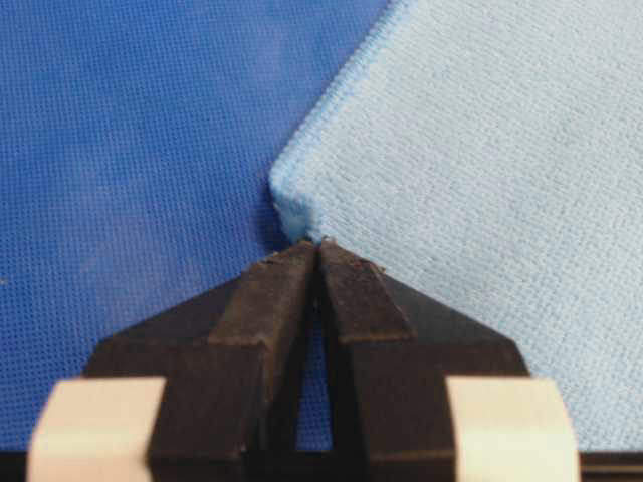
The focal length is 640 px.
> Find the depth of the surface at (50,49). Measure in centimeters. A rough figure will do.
17 cm.
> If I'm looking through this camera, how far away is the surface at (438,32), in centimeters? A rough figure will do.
18 cm.
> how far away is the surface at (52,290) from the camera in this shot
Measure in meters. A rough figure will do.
0.15 m.
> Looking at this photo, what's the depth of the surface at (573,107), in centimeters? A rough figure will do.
17 cm.
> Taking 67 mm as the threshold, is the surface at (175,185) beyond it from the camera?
Yes.
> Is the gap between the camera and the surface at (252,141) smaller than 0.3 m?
Yes.
